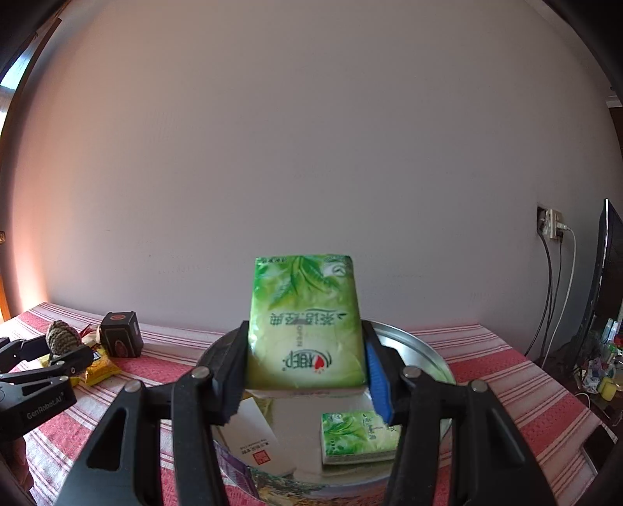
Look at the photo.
Which is nearer to us in this shot, the point at (x=458, y=350) or the point at (x=326, y=366)?
Answer: The point at (x=326, y=366), by the look of it.
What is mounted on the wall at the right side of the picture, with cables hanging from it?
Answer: An electrical outlet with plugs
Compared with the point at (x=488, y=205), is the point at (x=263, y=62) farther from the camera? (Y/N)
Answer: N
The green tissue packet at (x=305, y=322): more than 78mm from the lens or not? (Y/N)
Answer: Y
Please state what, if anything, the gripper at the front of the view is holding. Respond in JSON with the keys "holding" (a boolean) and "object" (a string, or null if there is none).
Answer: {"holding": true, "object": "green packet with a leaf design"}
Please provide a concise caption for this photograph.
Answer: Robotic gripper above a striped tablecloth
